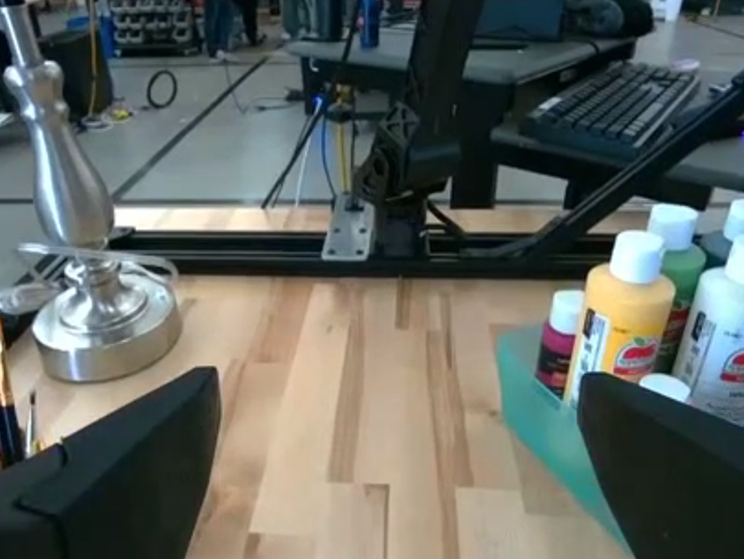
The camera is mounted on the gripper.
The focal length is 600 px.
**Question:** Grasp planning: width of the white cap near <638, 254> in centimetres? Roughly is fine.
**Answer:** 3 cm

**Question:** what's the real distance the pink bottle near <559, 328> to the white cap near <638, 254>
(Unit: centimetres) Roughly is fine.
**Answer:** 9 cm

**Question:** Camera-to-pink bottle near <559, 328> range in centimetres? Roughly is fine.
**Answer:** 41 cm

